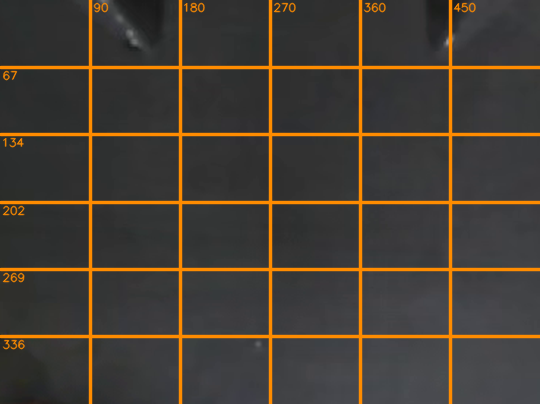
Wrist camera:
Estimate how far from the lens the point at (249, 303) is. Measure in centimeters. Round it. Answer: approximately 42 cm
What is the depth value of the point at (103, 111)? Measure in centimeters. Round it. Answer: approximately 34 cm
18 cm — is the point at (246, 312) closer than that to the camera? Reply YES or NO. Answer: NO
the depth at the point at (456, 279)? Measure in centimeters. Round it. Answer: approximately 40 cm
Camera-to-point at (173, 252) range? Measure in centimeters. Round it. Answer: approximately 40 cm
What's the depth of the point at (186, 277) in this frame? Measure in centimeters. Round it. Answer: approximately 41 cm
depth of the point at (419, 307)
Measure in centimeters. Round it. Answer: approximately 42 cm
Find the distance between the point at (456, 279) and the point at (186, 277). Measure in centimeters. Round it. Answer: approximately 15 cm
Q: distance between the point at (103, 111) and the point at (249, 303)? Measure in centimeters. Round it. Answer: approximately 15 cm
